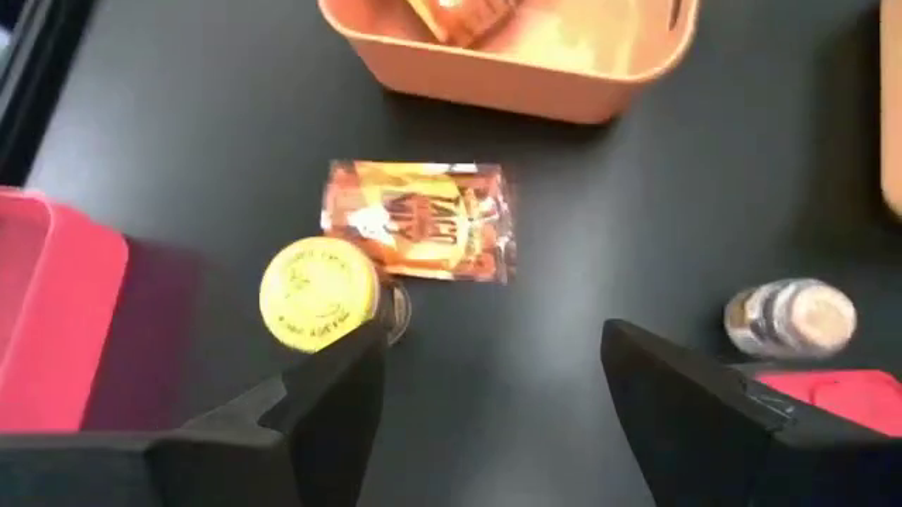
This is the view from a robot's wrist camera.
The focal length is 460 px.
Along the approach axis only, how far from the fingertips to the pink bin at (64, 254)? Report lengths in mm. 143 millimeters.
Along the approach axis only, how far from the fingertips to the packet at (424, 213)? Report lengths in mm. 195 millimeters.
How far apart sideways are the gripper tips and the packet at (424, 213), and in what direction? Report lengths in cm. Left by 3.0 centimeters.
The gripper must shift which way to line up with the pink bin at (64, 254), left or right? Left.
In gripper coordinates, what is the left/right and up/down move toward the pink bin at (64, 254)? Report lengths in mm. Left by 232 millimeters, down by 30 millimeters.
